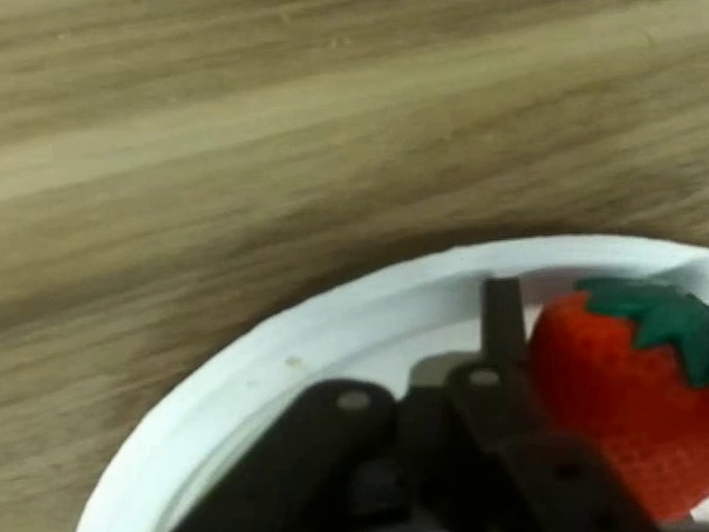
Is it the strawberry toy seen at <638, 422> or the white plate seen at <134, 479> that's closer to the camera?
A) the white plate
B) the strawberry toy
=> B
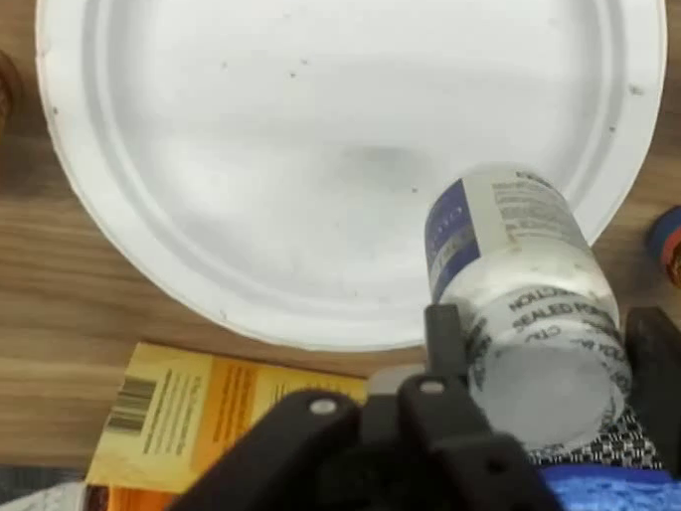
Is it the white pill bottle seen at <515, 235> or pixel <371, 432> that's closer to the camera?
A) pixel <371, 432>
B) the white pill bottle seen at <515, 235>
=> A
